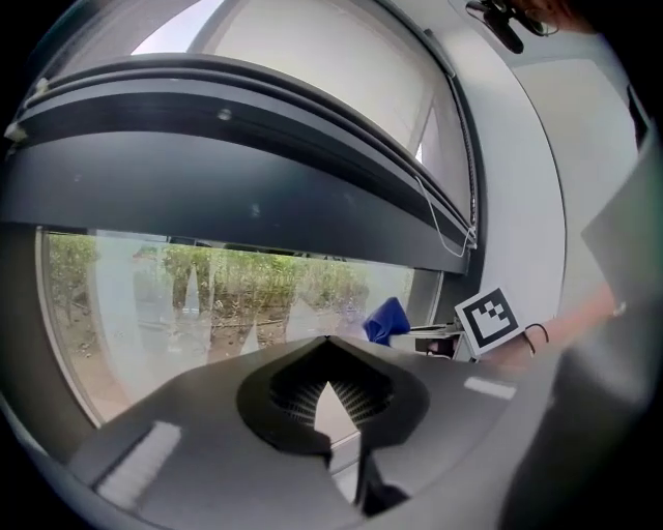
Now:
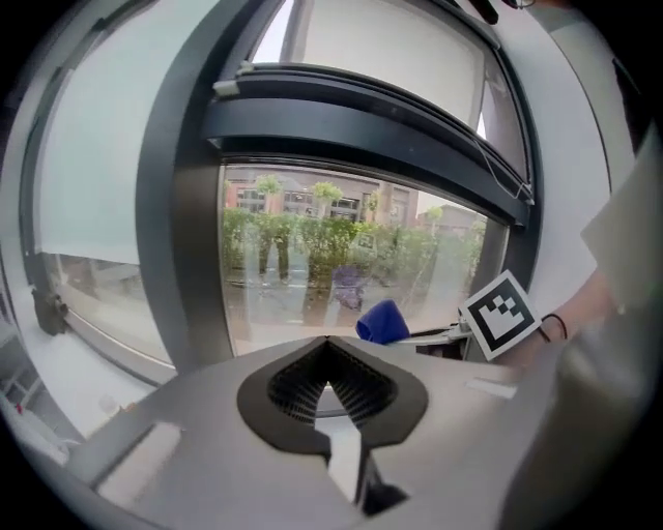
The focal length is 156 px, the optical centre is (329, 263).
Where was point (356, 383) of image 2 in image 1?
on the gripper
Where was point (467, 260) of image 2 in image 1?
hidden
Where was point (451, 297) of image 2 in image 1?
hidden
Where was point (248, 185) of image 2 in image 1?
out of view
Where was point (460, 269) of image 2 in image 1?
hidden
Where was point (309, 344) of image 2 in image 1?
on the gripper
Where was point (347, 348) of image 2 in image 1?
on the gripper
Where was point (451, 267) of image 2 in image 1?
hidden
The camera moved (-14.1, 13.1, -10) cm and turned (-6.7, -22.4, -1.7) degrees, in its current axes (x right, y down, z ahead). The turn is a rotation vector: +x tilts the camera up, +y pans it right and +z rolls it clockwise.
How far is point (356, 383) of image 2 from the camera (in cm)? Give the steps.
Same point in image 1: it moves with the camera, so can't triangulate
Depth: about 7.5 cm
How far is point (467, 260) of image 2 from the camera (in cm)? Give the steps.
Same point in image 1: hidden, so can't triangulate
Depth: about 44.2 cm
